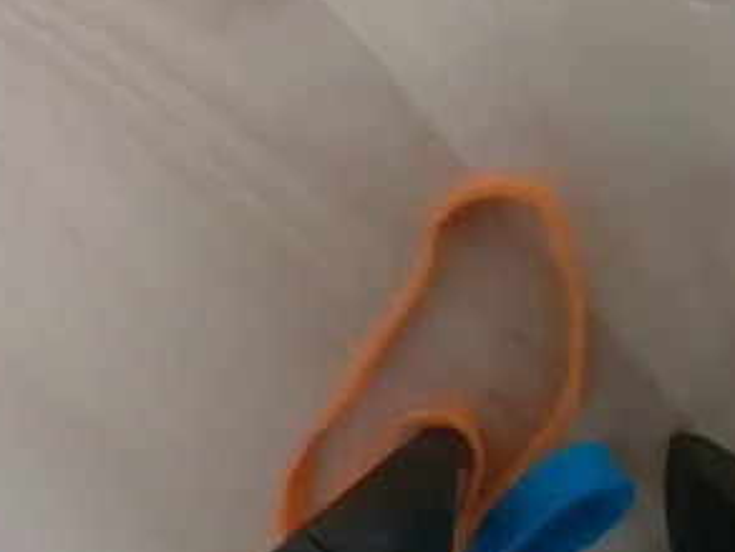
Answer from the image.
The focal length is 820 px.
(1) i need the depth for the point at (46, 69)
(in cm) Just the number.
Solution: 11.0
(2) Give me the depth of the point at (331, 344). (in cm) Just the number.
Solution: 10.9
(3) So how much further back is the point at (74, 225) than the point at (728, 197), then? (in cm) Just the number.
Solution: 2.4
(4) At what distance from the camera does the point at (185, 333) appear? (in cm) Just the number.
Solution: 11.4
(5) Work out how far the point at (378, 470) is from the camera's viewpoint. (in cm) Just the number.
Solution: 8.9
